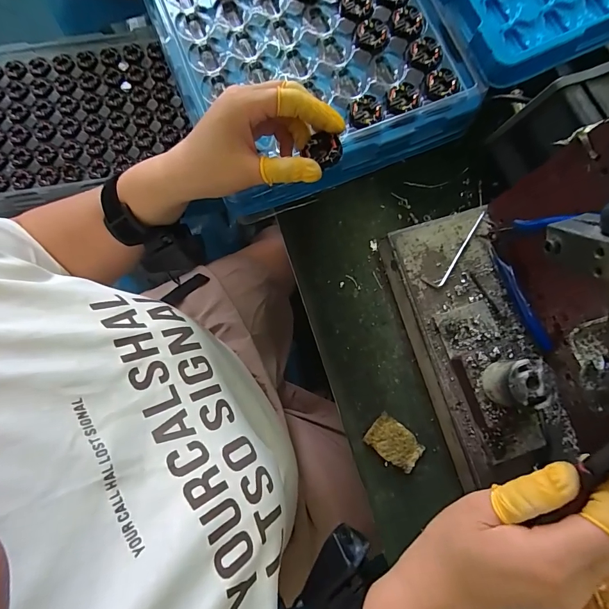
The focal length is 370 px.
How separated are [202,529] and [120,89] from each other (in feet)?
2.21

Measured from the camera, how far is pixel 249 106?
0.869 feet

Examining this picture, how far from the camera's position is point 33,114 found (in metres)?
0.59

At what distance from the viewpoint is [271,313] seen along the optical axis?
0.63 meters

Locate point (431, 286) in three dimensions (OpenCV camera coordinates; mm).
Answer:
(116, -16, 338)

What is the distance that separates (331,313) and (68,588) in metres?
0.28

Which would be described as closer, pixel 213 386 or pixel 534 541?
pixel 534 541

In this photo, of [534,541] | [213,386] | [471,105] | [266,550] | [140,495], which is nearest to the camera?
[534,541]

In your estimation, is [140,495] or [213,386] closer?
[140,495]

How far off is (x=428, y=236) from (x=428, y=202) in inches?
3.02

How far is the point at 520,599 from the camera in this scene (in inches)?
8.03

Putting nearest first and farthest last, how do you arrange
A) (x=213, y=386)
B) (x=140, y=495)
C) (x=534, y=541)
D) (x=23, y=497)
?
(x=23, y=497)
(x=534, y=541)
(x=140, y=495)
(x=213, y=386)

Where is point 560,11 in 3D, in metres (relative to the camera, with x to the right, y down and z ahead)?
(0.241, -0.275, 0.347)

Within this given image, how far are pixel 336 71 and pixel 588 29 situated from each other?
22.4cm

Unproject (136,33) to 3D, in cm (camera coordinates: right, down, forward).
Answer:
(-28.5, -45.9, 62.6)

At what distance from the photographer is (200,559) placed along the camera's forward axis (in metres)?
0.22

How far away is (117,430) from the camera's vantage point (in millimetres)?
230

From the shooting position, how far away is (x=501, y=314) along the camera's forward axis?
12.91 inches

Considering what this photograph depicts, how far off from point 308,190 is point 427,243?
5.11 inches

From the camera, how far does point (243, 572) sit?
0.763ft

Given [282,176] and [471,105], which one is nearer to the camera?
[282,176]

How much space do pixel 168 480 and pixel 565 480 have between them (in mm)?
228

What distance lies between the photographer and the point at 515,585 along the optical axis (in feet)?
0.65
